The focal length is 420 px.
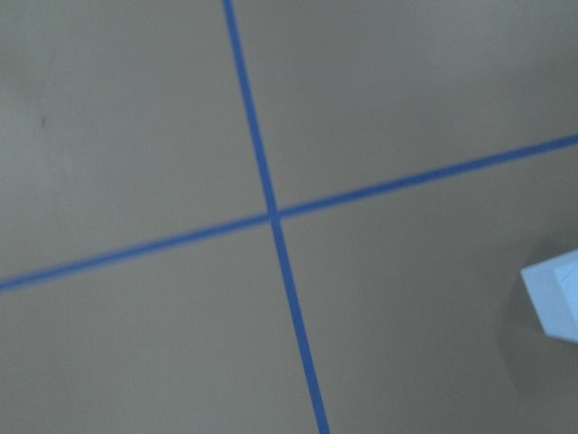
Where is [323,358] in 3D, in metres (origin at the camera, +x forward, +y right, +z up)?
(0.396, 0.033, -0.132)

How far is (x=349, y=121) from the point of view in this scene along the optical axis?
1.374ft

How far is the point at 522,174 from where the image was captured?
1.332ft

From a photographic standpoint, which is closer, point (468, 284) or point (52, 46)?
point (468, 284)

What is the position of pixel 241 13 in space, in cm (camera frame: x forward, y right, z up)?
(43.5, -4.9, 21.3)

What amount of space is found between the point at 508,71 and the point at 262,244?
0.980ft

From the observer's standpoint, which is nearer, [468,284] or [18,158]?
[468,284]

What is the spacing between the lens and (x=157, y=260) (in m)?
0.413

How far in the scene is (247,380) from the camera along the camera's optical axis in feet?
1.304

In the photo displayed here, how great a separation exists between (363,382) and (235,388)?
0.121 metres

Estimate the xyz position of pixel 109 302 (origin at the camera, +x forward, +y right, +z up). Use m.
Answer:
(0.411, -0.176, -0.082)

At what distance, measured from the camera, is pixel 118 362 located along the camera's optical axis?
40.5cm

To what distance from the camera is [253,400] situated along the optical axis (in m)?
0.395

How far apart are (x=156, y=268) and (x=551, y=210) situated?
386mm

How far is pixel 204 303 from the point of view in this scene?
1.334 ft

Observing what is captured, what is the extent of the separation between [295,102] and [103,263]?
0.250 m

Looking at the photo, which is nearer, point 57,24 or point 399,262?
point 399,262

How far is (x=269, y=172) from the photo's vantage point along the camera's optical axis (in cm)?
41.7

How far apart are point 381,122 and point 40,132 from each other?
1.147 feet

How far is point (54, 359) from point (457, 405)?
38.6 cm

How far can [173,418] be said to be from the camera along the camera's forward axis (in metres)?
0.397
